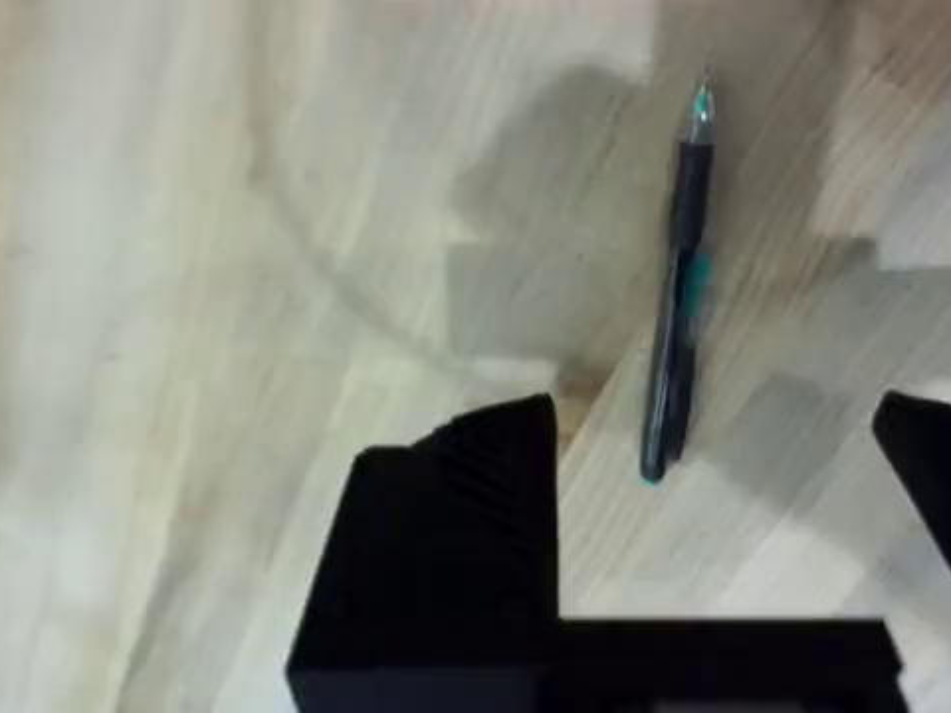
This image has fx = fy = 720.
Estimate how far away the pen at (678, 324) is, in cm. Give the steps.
Actual size ≈ 14.4 cm
Opposite edges: (660, 477), (708, 78)
Size in the image = √((708 − 660)² + (477 − 78)²) = 402 px
Distance from the camera = focal length × actual size / size in the image = 720 × 14.4 / 402 = 25.8 cm
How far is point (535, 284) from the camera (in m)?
0.260
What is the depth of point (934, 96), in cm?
22.5
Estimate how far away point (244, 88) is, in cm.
24.1
